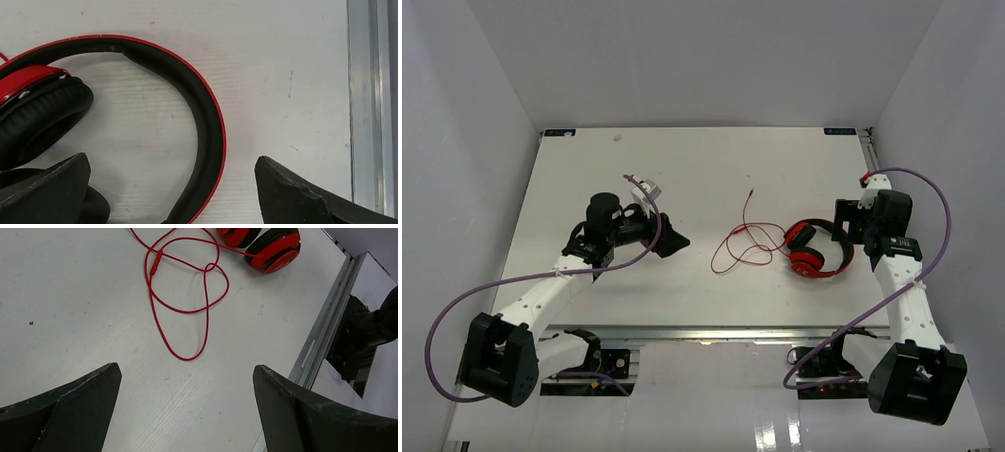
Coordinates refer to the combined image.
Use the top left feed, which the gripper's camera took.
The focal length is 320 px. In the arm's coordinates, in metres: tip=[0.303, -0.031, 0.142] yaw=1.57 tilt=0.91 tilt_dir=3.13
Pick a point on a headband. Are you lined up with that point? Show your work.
Headband: at (209, 131)
Where the gripper would land, going straight down: (173, 149)
Gap right in the picture ≈ 0.029 m
Gap up in the picture ≈ 0.016 m
Picture right, in the arm's axes = (cos(yaw), sin(yaw)) = (cos(1.57), sin(1.57)) = (0.001, 1.000)
Picture up, in the arm's axes = (-sin(yaw), cos(yaw)) = (-1.000, 0.001)
Move = gap right · picture right + gap up · picture up = 0.029 · (0.001, 1.000) + 0.016 · (-1.000, 0.001) = (-0.016, 0.029) m
New position = tip + move = (0.303, -0.031) + (-0.016, 0.029) = (0.287, -0.002) m
Length of the move = √((-0.016)² + 0.029²) = 0.033 m
Lined up (within 0.02 m)? 0.033 ≥ 0.02, so no
